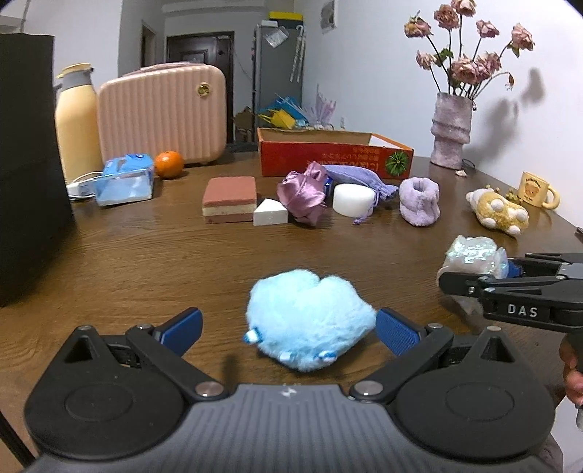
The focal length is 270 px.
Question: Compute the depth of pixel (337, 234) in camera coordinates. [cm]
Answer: 33.1

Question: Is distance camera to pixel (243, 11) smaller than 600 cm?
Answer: yes

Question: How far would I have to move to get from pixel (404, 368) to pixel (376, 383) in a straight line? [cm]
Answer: 1.2

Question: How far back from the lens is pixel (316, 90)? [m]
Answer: 2.432

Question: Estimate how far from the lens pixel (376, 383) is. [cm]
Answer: 6.2

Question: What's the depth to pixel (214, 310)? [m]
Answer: 0.214

